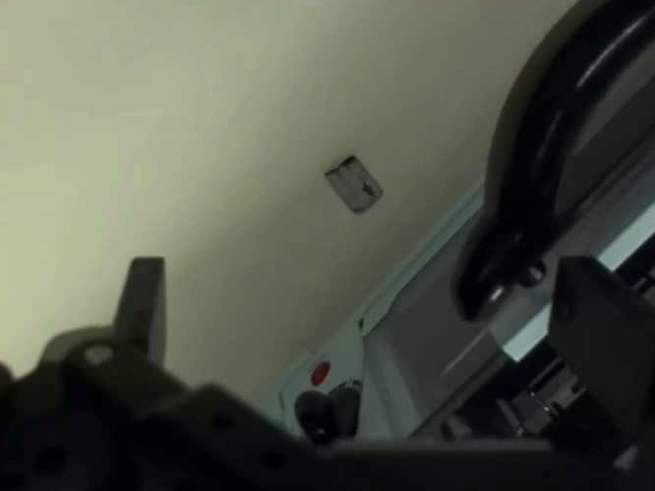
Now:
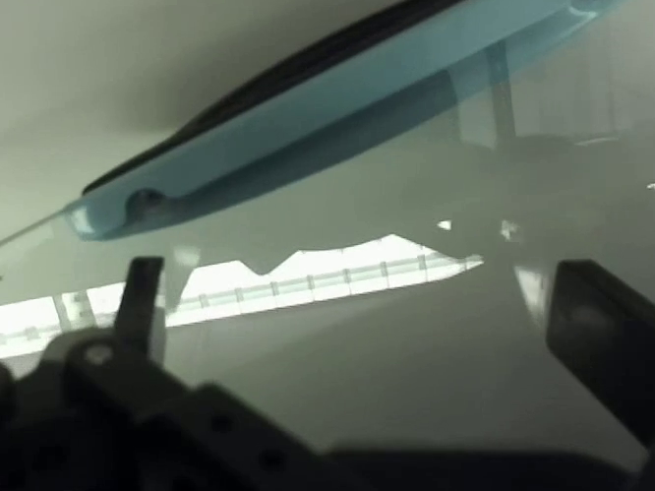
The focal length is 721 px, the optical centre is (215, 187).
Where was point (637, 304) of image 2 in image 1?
on the gripper
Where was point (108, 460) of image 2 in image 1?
on the gripper
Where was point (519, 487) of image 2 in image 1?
on the gripper
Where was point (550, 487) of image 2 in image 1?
on the gripper
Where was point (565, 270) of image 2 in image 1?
on the gripper
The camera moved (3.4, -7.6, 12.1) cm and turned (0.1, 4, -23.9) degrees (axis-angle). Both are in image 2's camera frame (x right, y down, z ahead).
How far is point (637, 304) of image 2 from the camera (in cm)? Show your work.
In image 1: it moves with the camera, so can't triangulate
Depth by eye: about 13.1 cm
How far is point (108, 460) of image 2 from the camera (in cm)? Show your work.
In image 1: it moves with the camera, so can't triangulate
Depth by eye: about 11.6 cm
